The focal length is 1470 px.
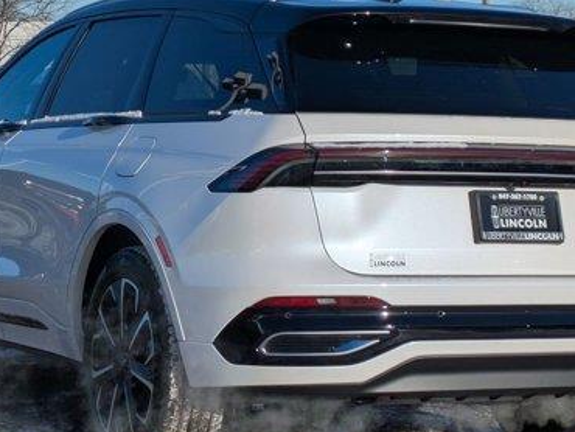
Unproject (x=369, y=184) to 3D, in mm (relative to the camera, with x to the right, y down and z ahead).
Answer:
(254, -99, 4582)

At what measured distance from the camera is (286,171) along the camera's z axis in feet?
14.9

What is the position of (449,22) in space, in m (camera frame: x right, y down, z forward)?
(0.56, -0.66, 5.05)

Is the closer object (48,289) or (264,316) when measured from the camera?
(264,316)

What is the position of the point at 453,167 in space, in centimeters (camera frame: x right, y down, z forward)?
(53, -16, 466)

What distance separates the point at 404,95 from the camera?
4837 millimetres

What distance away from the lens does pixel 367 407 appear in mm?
6539

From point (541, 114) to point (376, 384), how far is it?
1.13m

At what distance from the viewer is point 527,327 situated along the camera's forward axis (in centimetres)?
471

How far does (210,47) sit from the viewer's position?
525 centimetres

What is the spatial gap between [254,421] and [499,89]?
6.24 ft

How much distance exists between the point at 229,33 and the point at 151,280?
3.00 ft

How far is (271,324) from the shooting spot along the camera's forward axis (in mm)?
4526

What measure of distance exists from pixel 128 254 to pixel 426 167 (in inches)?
45.6

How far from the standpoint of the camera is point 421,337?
15.0ft

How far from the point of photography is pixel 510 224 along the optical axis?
15.6 feet

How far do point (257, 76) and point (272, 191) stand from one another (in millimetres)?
509

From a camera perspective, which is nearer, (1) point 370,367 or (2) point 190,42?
(1) point 370,367

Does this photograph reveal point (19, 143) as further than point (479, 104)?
Yes

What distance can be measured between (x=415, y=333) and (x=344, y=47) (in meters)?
1.01

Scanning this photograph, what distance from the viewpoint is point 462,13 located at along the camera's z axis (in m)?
5.09
